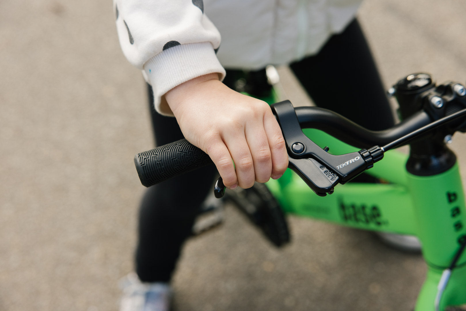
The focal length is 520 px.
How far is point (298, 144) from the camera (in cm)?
39.9
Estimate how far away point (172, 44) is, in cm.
42.5
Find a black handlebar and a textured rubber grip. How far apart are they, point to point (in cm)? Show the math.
Black handlebar: pixel (306, 118), depth ≈ 41.0 cm
Textured rubber grip: pixel (168, 161), depth ≈ 40.0 cm
Difference in the image plane ≈ 11.3 cm
Depth difference = 41.0 − 40.0 = 1.0 cm
Total distance = √(difference in the image plane² + depth difference²) = √(11.3² + 1.0²) = 11.3 cm
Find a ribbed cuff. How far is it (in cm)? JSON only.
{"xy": [179, 69], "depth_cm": 42.6}
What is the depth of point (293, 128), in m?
0.404
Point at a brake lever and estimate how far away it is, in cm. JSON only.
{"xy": [316, 156], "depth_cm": 39.6}
